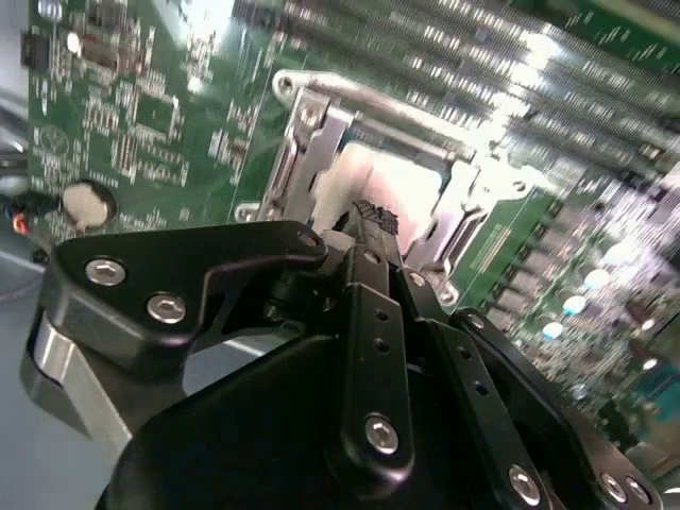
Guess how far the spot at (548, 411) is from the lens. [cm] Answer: Depth: 9.4 centimetres.
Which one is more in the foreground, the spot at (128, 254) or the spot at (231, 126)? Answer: The spot at (128, 254) is nearer the lens.
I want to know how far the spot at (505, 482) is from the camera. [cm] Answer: Somewhere near 6.4 centimetres.
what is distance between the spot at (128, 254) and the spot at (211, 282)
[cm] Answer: It comes to 1.6 centimetres.
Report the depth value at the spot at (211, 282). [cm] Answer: Maybe 8.4 centimetres.
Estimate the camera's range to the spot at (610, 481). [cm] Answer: It's about 7.9 centimetres away.
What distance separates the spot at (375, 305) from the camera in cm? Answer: I'd estimate 9.4 centimetres.
